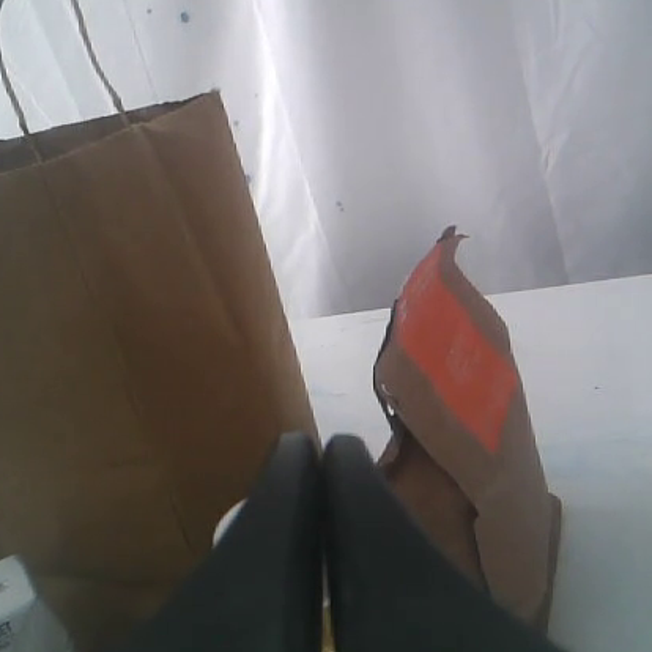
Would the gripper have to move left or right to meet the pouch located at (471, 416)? Pretty sure it's right.
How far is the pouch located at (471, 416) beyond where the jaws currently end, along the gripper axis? 20.2cm forward.
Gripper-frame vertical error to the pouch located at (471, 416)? Shift 10.4cm down.
